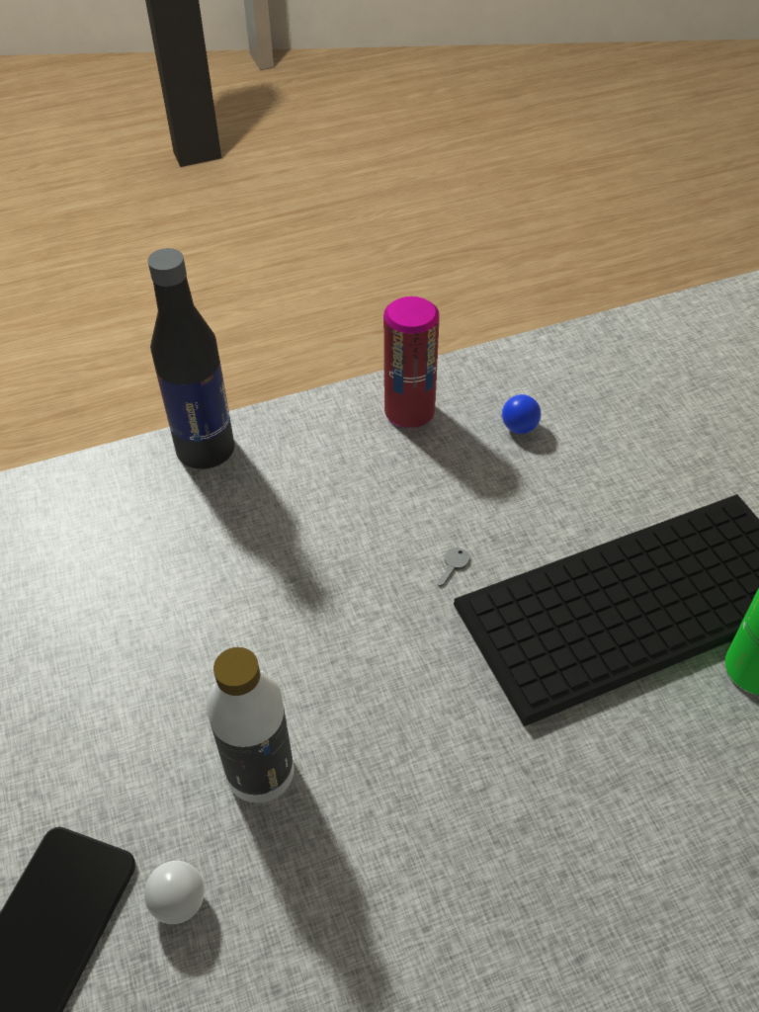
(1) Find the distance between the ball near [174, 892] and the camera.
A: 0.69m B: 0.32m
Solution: A
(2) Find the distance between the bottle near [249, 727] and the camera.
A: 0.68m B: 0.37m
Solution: A
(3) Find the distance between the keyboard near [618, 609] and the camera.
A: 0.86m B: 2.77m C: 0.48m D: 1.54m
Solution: A
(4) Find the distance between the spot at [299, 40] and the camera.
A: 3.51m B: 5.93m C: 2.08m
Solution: A
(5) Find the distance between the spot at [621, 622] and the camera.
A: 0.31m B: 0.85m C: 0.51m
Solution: B
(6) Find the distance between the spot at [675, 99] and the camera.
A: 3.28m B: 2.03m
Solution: A
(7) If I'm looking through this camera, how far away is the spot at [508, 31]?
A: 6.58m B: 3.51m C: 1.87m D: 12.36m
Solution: B
